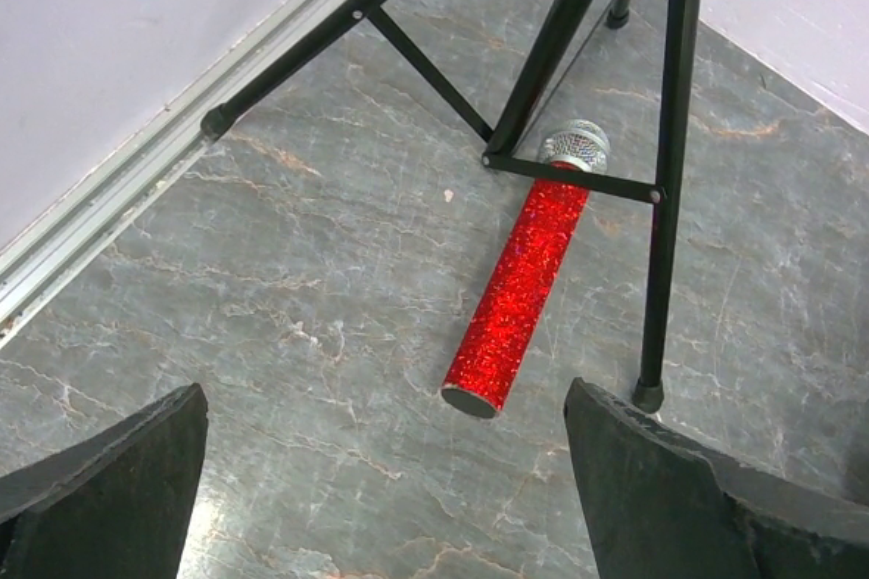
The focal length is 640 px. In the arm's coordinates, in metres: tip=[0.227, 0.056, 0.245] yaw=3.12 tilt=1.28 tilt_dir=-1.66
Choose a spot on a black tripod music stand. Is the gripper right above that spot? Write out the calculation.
Black tripod music stand: pixel (660, 187)
Spot straight below the gripper: (303, 512)
Gap right in the picture ≈ 0.166 m
Gap up in the picture ≈ 0.151 m
Picture right, in the arm's axes = (cos(yaw), sin(yaw)) = (cos(3.12), sin(3.12)) = (-1.000, 0.022)
Picture up, in the arm's axes = (-sin(yaw), cos(yaw)) = (-0.022, -1.000)
Move = gap right × picture right + gap up × picture up = 0.166 × (-1.000, 0.022) + 0.151 × (-0.022, -1.000) = (-0.169, -0.147) m
New position = tip + move = (0.227, 0.056) + (-0.169, -0.147) = (0.058, -0.091) m
Distance to move = √((-0.169)² + (-0.147)²) = 0.224 m
Lined up (within 0.02 m)? 0.224 ≥ 0.02, so no
